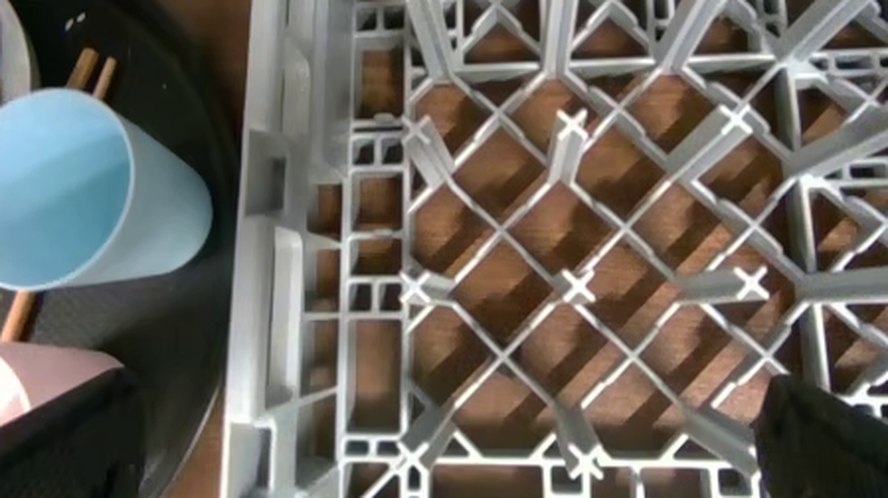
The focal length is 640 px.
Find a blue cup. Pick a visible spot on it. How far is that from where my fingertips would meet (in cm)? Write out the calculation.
Where the fingertips would meet: pixel (447, 405), depth: about 9.5 cm
Blue cup: pixel (62, 192), depth: about 28.9 cm
Ahead = object depth - fingertip depth = 28.9 - 9.5 = 19.4 cm
Right of the fingertips: about -17.5 cm
Down from the fingertips: about -2.5 cm
Total distance = sqrt(ahead^2 + right^2 + down^2) = sqrt(19.4^2 + (-17.5)^2 + (-2.5)^2) = 26.2 cm
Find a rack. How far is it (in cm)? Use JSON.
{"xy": [653, 113], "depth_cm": 30.7}
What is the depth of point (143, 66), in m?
0.342
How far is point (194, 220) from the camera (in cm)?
30.0
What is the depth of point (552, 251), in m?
0.300
